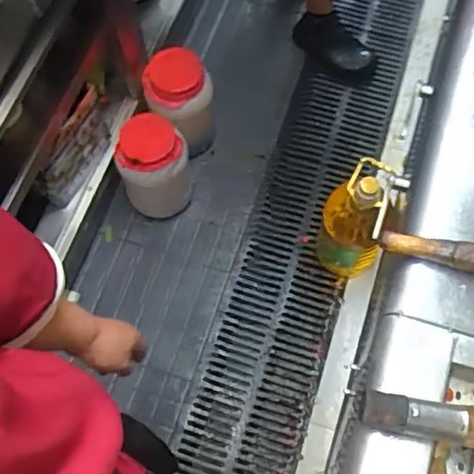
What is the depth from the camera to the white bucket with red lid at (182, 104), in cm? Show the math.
Opposite edges: (190, 49), (190, 156)
Real span parallel to the image plane ≈ 27.8 cm
Span in pixels = 156 - 49 = 107 px
Focal length ≈ 590 px
Distance = focal length × real span / span in pixels = 590 × 27.8 / 107 = 153.3 cm
